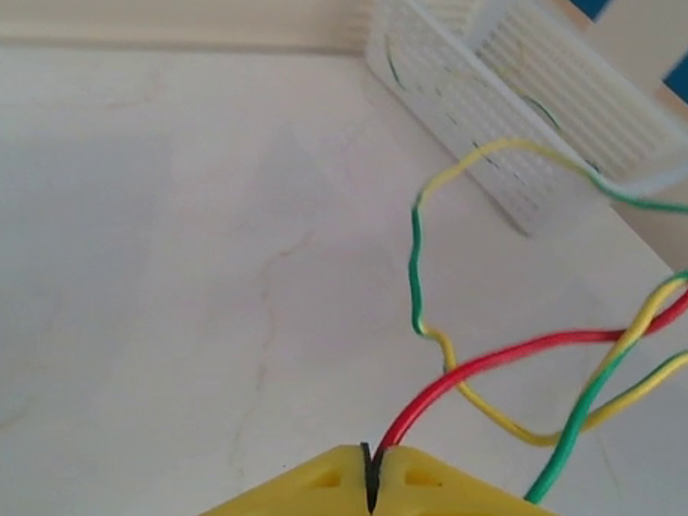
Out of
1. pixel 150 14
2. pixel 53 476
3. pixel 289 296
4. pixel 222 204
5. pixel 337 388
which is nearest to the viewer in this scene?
pixel 53 476

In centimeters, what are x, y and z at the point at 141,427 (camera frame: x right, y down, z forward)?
(-10.1, 8.4, 29.5)

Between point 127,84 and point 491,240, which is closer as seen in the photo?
point 127,84

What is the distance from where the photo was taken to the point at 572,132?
0.695 metres

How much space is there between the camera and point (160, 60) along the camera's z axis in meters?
0.499

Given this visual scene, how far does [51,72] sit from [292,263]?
0.747ft

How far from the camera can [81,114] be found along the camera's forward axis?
0.420 metres

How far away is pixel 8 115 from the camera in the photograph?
39.1cm

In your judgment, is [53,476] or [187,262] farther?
[187,262]

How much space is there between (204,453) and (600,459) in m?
0.279

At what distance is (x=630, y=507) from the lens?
391 millimetres

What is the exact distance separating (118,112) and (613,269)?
479mm

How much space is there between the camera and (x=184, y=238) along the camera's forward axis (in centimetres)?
38.5

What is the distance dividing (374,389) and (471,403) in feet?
0.235

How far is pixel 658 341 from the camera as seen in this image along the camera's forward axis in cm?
53.5

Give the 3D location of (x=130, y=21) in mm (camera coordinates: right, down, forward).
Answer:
(-182, -202, 508)

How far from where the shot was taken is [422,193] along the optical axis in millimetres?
517

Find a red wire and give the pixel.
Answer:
(515, 352)
